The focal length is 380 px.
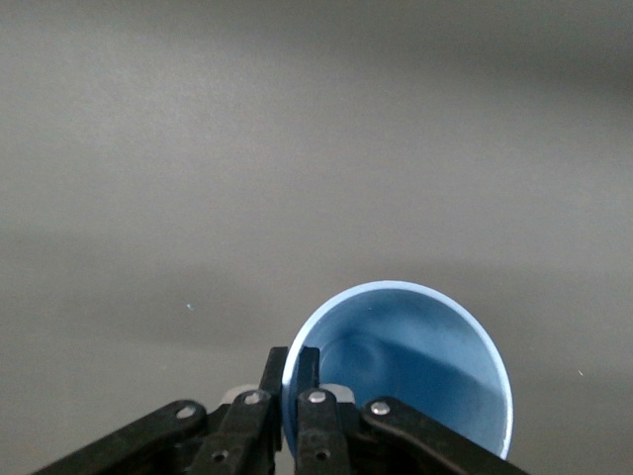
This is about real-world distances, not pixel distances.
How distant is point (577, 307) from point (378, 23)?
0.362m

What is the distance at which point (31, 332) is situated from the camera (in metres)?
0.416

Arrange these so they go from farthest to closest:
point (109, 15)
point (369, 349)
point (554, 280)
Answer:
1. point (554, 280)
2. point (109, 15)
3. point (369, 349)

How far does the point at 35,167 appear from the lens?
15.29 inches

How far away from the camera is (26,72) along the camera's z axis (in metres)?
0.374

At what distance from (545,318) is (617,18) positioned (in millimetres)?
304

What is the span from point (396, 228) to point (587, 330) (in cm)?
24.2

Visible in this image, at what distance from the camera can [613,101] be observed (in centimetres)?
37.9

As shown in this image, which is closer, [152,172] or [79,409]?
[152,172]

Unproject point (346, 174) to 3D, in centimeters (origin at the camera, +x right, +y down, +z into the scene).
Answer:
(2.7, -6.8, 39.0)

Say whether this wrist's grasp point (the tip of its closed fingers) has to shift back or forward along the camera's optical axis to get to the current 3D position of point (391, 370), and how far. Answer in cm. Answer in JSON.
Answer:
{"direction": "forward", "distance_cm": 5.6}

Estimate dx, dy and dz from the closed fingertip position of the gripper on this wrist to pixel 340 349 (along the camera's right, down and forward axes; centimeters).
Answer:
(2.3, 0.3, 6.7)

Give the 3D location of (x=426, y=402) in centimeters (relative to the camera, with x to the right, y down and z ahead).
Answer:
(5.5, 8.2, 19.4)

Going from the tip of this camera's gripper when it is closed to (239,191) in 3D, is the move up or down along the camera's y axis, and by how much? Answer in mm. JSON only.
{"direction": "up", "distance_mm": 114}

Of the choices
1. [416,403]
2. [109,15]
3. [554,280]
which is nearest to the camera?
[416,403]

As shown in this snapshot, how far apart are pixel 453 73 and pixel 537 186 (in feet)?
0.472

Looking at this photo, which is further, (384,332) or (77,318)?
(77,318)

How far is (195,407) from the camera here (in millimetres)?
115

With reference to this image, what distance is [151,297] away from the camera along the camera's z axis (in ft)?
1.345

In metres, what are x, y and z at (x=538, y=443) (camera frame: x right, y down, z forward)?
(0.251, 0.232, 0.436)

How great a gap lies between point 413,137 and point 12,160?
1.340ft

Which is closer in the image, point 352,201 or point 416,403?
point 416,403

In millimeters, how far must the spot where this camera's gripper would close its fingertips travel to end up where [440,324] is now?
71

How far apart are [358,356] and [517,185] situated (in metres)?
0.274

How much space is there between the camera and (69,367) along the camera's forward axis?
0.423 meters

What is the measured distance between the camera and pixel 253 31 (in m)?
0.368

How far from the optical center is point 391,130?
38.3 centimetres
